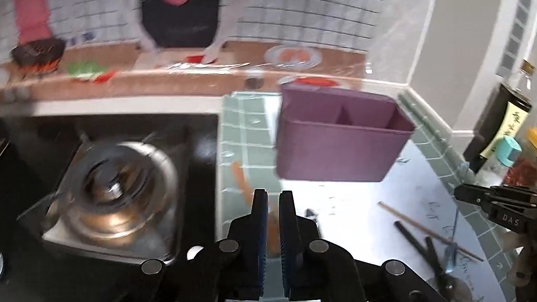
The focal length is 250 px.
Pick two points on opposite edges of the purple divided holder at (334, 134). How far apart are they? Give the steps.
True size ~ 13.6 cm
Edge pixels: (340, 181), (349, 90)
Apparent size = sqrt((349 - 340)**2 + (181 - 90)**2) = 91 px
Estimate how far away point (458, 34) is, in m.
0.381
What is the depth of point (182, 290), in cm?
5.6
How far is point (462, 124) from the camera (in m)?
0.417
